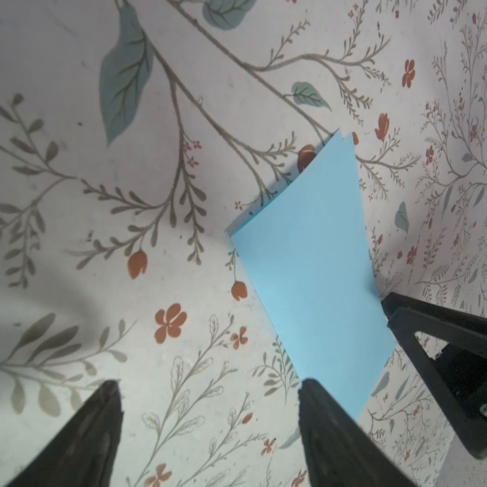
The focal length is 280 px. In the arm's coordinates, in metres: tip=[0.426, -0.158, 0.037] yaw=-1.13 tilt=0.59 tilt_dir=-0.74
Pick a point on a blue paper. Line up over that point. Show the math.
Blue paper: at (303, 249)
Spot straight below the gripper: (166, 340)
Gap right in the picture: about 0.087 m
Gap up in the picture: about 0.025 m
Picture right, in the arm's axes = (cos(yaw), sin(yaw)) = (cos(-1.13), sin(-1.13)) = (0.427, -0.904)
Picture up, in the arm's axes = (-sin(yaw), cos(yaw)) = (0.904, 0.427)
Move = gap right * picture right + gap up * picture up = 0.087 * (0.427, -0.904) + 0.025 * (0.904, 0.427) = (0.060, -0.068) m
New position = tip + move = (0.426, -0.158) + (0.060, -0.068) = (0.486, -0.226) m
Distance to move = sqrt(0.060^2 + (-0.068)^2) = 0.091 m
Lined up to begin with (within 0.02 m)? 0.091 >= 0.02, so no
